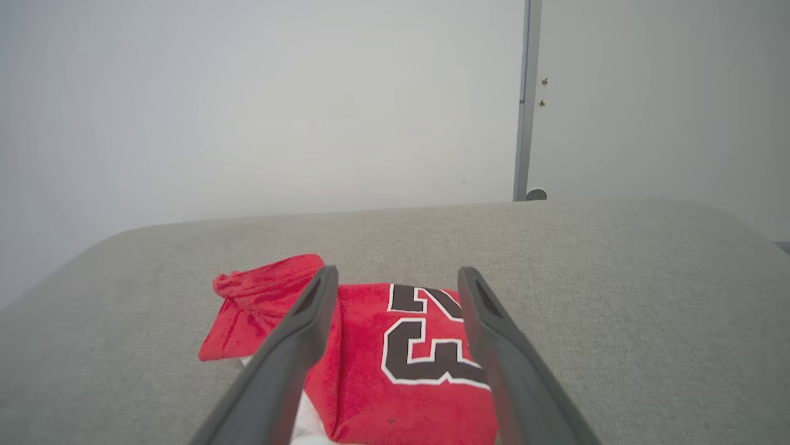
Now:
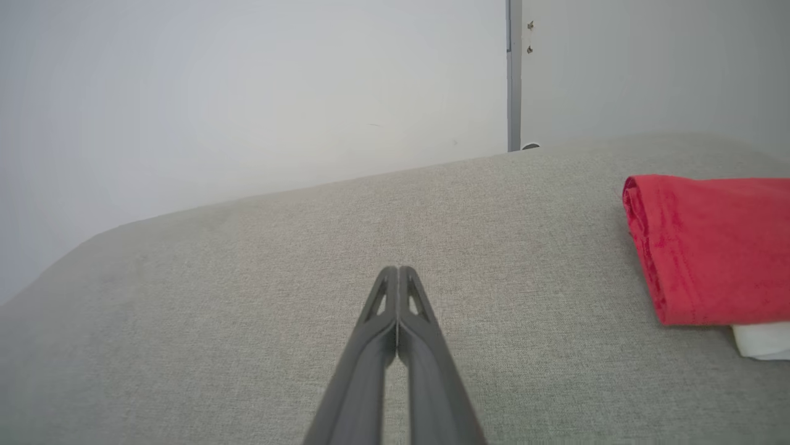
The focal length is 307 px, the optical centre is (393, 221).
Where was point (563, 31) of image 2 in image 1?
[574, 89]
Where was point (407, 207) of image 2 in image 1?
[409, 251]
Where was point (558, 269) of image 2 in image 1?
[538, 333]
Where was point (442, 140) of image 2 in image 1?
[451, 179]
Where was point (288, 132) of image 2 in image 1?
[306, 157]
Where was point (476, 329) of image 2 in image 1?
hidden
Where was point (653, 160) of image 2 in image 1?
[644, 231]
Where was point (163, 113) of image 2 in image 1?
[193, 127]
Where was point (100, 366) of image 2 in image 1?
[113, 372]
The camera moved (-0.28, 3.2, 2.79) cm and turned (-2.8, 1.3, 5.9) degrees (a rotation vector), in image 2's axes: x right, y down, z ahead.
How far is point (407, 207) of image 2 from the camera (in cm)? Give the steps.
Match in image 1: (409, 251)
Lens distortion: small
Corrected for the turn = (409, 251) rotated by (2.8, -1.3, -5.9) degrees = (404, 234)
Shift in y = 234 − 207 = 27 px
Pixels from centre = 234 − 221 = 13 px
Depth = (focal length × move down − pixels from centre × move ahead) ÷ shift = (307 × 3.2 − 13 × 2.79) ÷ 27 = (982.4 − 36.27) ÷ 27 = 946.13 ÷ 27 = 35.0 cm
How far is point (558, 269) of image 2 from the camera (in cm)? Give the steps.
Match in image 1: (538, 333)
Lens distortion: small
Corrected for the turn = (538, 333) rotated by (2.8, -1.3, -5.9) degrees = (537, 301)
Shift in y = 301 − 269 = 32 px
Pixels from centre = 301 − 221 = 80 px
Depth = (focal length × move down − pixels from centre × move ahead) ÷ shift = (307 × 3.2 − 80 × 2.79) ÷ 32 = (982.4 − 223.2) ÷ 32 = 759.2 ÷ 32 = 23.7 cm
